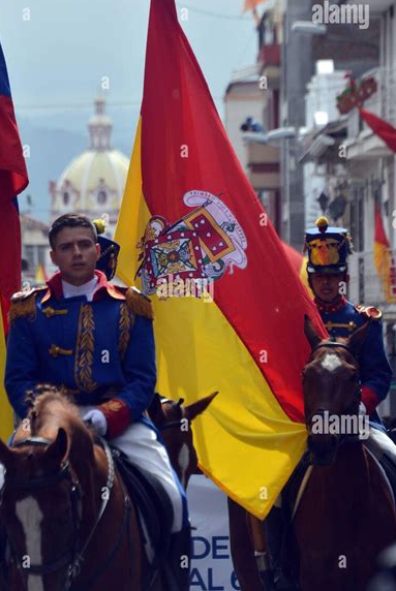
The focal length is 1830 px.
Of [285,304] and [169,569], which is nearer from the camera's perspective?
[169,569]

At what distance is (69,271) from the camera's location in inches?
363

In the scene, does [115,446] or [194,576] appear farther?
[194,576]

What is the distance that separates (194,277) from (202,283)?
2.8 inches

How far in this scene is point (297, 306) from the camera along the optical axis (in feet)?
38.4

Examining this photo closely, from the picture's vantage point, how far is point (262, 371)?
1170 centimetres

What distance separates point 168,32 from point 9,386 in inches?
167

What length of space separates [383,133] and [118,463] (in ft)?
95.1

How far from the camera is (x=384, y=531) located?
1065 centimetres

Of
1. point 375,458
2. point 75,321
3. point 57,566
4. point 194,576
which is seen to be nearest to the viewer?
point 57,566

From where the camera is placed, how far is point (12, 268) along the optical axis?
1182 centimetres

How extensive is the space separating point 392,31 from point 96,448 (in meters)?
33.8

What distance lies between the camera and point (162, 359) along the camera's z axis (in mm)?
12081

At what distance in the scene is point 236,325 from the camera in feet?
39.1

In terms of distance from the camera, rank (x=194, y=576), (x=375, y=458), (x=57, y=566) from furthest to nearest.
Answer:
(x=194, y=576), (x=375, y=458), (x=57, y=566)

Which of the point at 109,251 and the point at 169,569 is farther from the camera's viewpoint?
the point at 109,251

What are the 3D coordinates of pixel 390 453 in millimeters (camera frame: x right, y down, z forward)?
(1164, 955, 11055)

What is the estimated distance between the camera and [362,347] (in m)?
11.4

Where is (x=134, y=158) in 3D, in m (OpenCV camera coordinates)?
(-0.47, -1.02, 13.55)

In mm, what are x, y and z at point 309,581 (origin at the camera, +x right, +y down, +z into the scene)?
(646, 1654, 10552)

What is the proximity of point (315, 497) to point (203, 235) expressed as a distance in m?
2.18

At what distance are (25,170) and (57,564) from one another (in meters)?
4.45

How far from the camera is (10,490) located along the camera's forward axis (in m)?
7.81
